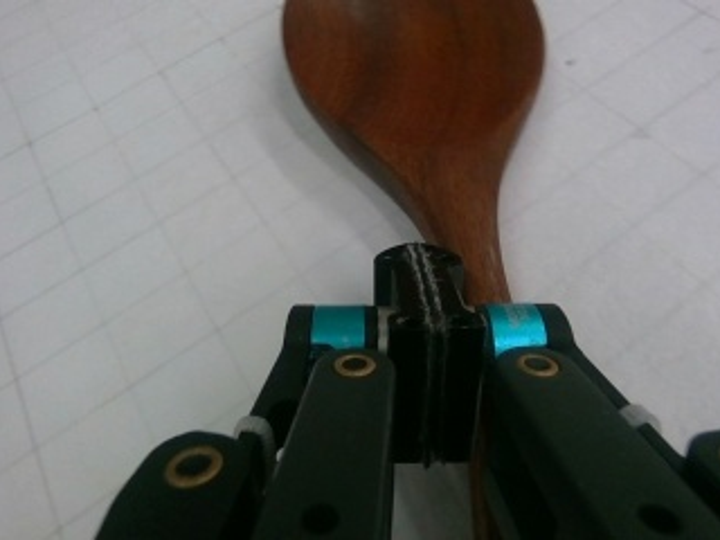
How far is the spot at pixel column 255, row 73 located from the spot at pixel column 1, row 230?
Options: 3.5 in | 0.9 in | 1.8 in

3.5 in

Depth reading at the spot at pixel column 120, row 302?
Options: 42.9 in | 10.2 in | 20.9 in | 4.9 in

4.9 in

Quick check: how far is the spot at pixel column 120, row 302 from the spot at pixel column 343, row 46?
Options: 3.6 in | 2.0 in | 6.4 in | 11.4 in

3.6 in

please estimate depth for the spot at pixel column 275, row 397
Options: 2.8 in | 1.4 in

2.8 in

If I'm looking through this camera, how far away is the spot at pixel column 343, row 46?
Options: 2.7 in | 0.7 in | 1.4 in | 5.3 in

5.3 in

Find the real distance, not the image one, between the spot at pixel column 275, row 397 and the spot at pixel column 210, row 307.
Options: 2.2 in | 0.4 in | 0.8 in | 1.3 in

2.2 in

Depth reading at the spot at pixel column 255, row 73?
Options: 11.8 in | 3.3 in | 6.2 in | 22.5 in

6.2 in

depth check: the spot at pixel column 1, row 230 vs the spot at pixel column 210, row 307, which is farther
Options: the spot at pixel column 1, row 230 | the spot at pixel column 210, row 307

the spot at pixel column 1, row 230

